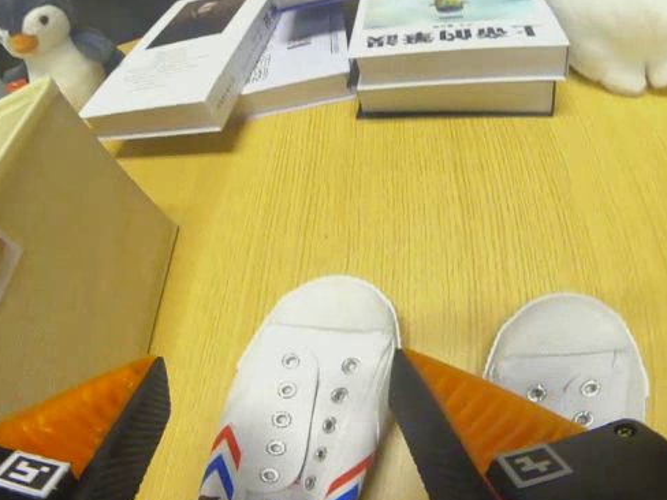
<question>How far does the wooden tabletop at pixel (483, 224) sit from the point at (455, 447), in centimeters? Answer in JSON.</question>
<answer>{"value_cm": 21.4}</answer>
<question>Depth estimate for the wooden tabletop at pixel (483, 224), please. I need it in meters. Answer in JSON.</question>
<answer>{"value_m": 0.286}</answer>
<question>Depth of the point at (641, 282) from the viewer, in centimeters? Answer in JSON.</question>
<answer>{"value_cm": 22.9}</answer>
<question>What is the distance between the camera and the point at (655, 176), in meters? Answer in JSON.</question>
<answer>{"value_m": 0.259}</answer>
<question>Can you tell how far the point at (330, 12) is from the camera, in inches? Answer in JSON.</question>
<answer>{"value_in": 17.6}</answer>
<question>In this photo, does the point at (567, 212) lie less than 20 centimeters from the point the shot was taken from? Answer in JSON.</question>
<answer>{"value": false}</answer>
